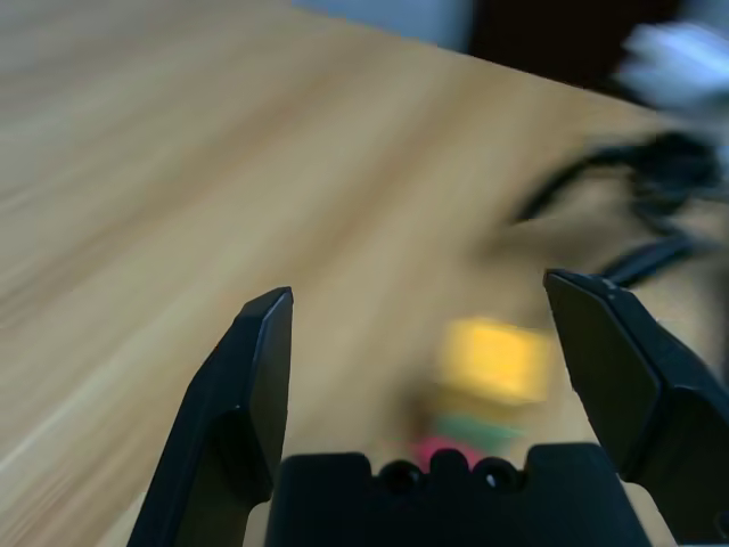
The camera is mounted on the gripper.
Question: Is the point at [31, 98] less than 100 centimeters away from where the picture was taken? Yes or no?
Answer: Yes.

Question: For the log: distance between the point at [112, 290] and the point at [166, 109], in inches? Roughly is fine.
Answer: 11 inches.

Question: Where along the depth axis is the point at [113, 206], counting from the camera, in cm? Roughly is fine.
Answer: 42 centimeters.

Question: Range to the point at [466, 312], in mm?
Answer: 389 millimeters.

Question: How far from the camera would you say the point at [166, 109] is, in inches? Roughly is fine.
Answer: 21 inches.

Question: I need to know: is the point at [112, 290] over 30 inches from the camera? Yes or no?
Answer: No.

